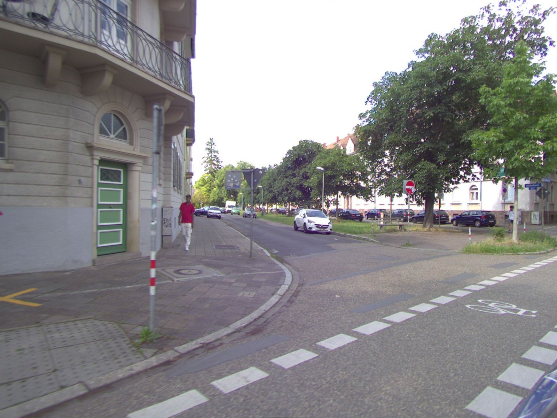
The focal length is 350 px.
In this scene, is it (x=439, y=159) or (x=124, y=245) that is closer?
(x=124, y=245)

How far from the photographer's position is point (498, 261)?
10.0 m

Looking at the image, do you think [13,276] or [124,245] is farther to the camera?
[124,245]

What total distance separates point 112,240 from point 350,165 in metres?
24.1

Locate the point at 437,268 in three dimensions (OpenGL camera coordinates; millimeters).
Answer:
(4067, -1448, -8869)

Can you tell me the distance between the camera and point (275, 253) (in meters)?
12.1

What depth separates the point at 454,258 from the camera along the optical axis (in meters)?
10.5

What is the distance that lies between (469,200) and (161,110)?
37449 mm

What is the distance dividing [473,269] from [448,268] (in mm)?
580

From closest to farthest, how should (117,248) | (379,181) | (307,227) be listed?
1. (117,248)
2. (307,227)
3. (379,181)

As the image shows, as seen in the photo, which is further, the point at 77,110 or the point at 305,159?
the point at 305,159

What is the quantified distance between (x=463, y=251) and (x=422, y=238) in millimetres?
4249

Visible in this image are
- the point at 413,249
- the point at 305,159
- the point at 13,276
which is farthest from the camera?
the point at 305,159

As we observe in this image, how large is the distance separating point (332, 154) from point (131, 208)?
2484 cm

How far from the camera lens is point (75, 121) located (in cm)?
755

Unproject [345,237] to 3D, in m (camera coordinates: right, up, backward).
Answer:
(3.40, -1.40, -17.60)

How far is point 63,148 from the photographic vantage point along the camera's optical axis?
7381mm

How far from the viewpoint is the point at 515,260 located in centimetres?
1011

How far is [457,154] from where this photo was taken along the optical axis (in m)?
21.0

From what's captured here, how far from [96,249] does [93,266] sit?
2.68 feet

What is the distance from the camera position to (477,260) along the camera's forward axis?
33.5 ft

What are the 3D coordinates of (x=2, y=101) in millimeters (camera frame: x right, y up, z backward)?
(-5528, 2081, -6891)

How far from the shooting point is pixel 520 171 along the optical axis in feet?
44.1
